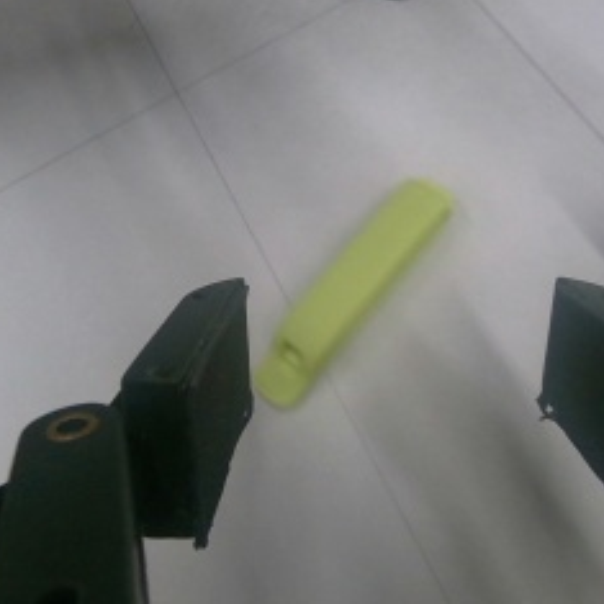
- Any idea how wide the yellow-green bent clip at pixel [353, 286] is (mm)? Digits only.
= 14
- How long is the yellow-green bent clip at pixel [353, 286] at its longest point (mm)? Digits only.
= 66
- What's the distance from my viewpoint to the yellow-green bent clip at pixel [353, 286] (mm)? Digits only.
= 132
